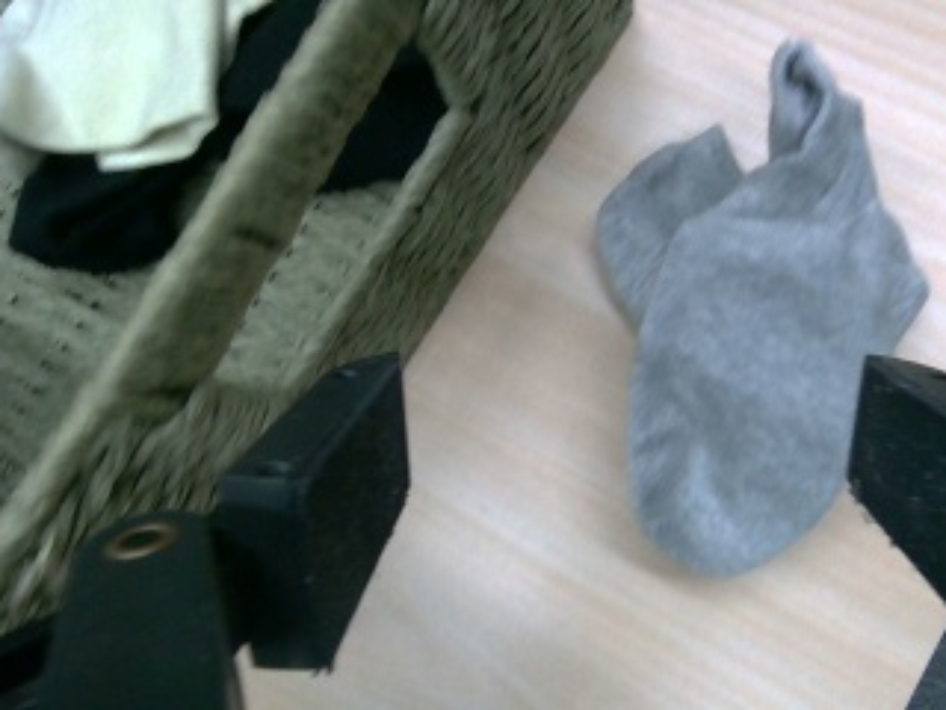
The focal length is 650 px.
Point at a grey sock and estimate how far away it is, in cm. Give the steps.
Pixel: (787, 291)
Opposite edges: (636, 497), (873, 188)
Size in the image = √((873 − 636)² + (497 − 188)²) = 389 px
True size ≈ 11.7 cm
Depth = focal length × true size ÷ size in the image = 650 × 11.7 ÷ 389 = 19.6 cm
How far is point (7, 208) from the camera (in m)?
0.23
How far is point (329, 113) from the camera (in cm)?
11.2
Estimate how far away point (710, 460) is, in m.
0.19
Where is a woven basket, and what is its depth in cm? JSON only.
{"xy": [122, 377], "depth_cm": 10.4}
